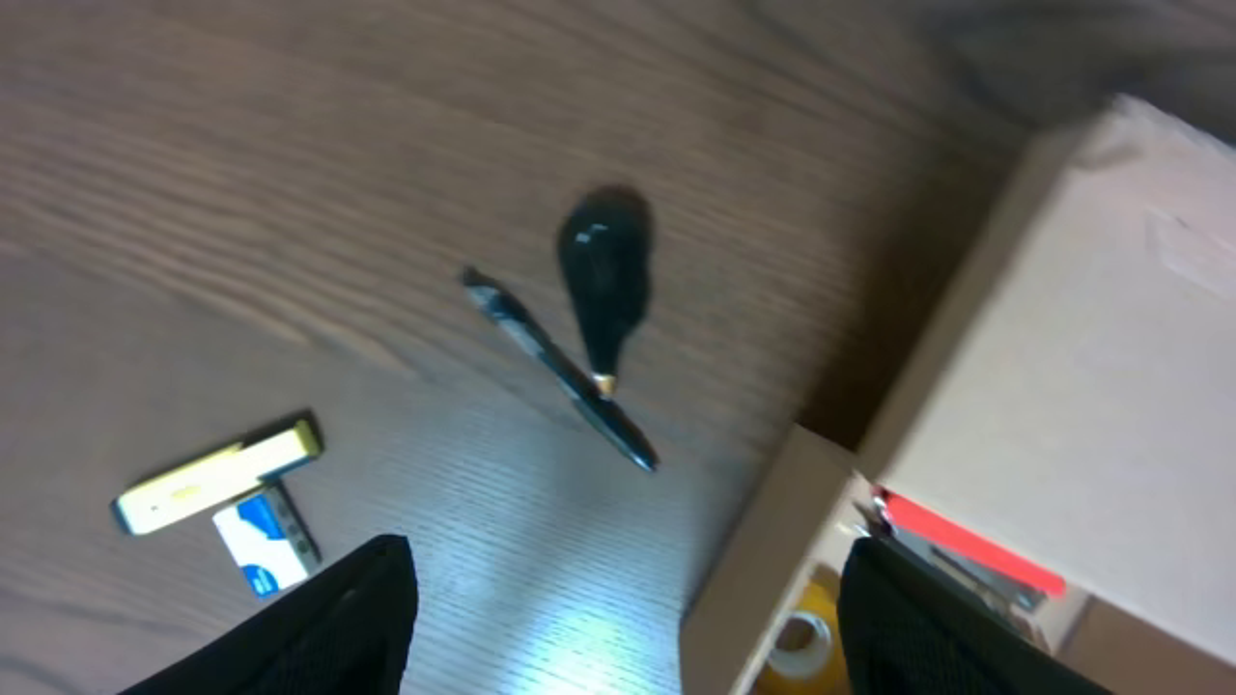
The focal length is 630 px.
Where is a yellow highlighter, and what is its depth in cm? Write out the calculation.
Position in the image: (280, 446)
Opposite edges: (118, 521), (317, 432)
Apparent span = sqrt((317 - 118)^2 + (521 - 432)^2) = 218 px
True span ≈ 12.0 cm
Depth = focal length * true span / apparent span = 630 * 12.0 / 218 = 34.7 cm
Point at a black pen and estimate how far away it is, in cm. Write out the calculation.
Position in the image: (495, 300)
Opposite edges: (464, 269), (656, 468)
Apparent span = sqrt((656 - 464)^2 + (468 - 269)^2) = 277 px
True span ≈ 14.5 cm
Depth = focal length * true span / apparent span = 630 * 14.5 / 277 = 33.0 cm
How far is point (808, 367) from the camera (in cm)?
32.7
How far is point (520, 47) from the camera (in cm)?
31.9
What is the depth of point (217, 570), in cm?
35.0
